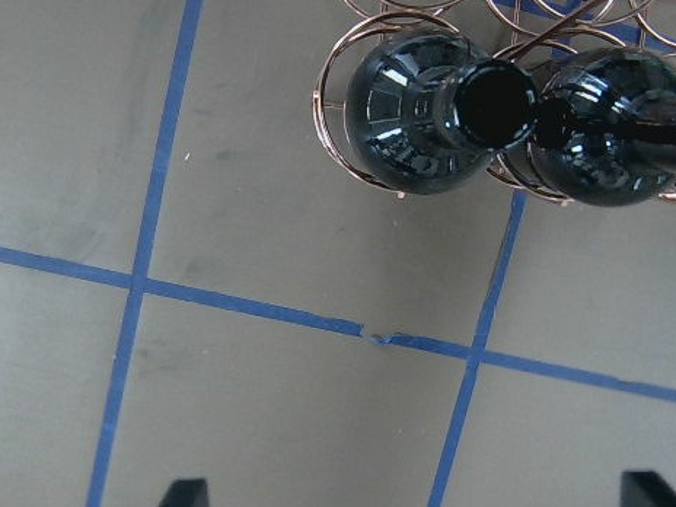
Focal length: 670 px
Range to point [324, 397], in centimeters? Roughly 47.8 centimeters.
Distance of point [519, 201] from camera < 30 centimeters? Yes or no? No
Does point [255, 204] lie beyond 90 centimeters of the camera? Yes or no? No
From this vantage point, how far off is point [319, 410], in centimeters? It's about 48.0 centimeters away.
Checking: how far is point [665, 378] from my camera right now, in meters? 0.489 meters, roughly.
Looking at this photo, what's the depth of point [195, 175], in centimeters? Its depth is about 44.3 centimeters.
